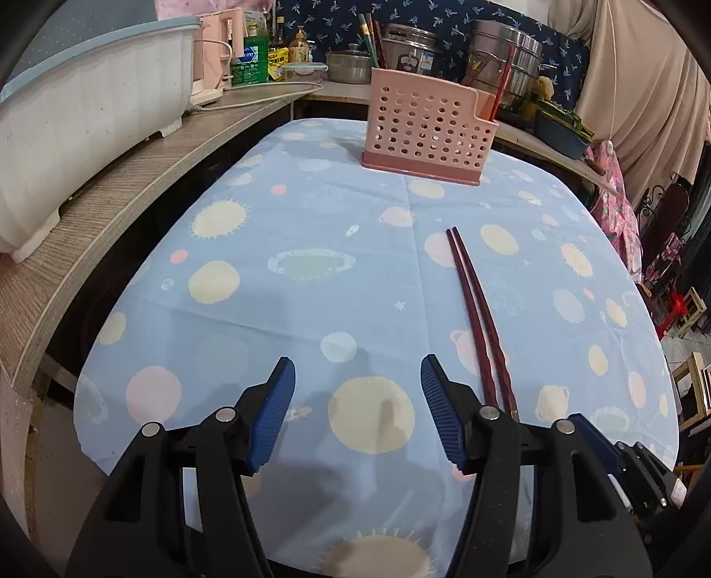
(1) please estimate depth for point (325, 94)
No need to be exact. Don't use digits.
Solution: Fifty-eight centimetres.
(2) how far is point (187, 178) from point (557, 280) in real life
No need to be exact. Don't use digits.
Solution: Sixty-five centimetres.
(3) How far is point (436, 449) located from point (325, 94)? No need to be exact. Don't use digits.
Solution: Seventy-five centimetres.
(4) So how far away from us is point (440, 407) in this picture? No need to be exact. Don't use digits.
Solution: Nine centimetres.
